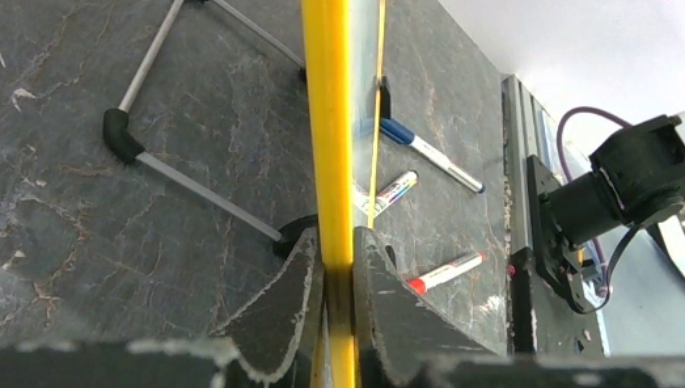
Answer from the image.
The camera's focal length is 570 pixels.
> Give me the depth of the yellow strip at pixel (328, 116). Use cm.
Approx. 8.9 cm.
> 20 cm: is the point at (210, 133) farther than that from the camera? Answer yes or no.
Yes.
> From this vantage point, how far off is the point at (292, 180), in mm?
Approx. 333 mm.
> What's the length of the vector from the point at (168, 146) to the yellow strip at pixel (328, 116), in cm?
Approx. 20.5 cm.
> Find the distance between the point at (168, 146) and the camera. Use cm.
Approx. 27.6 cm.
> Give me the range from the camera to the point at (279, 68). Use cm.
Approx. 38.3 cm.
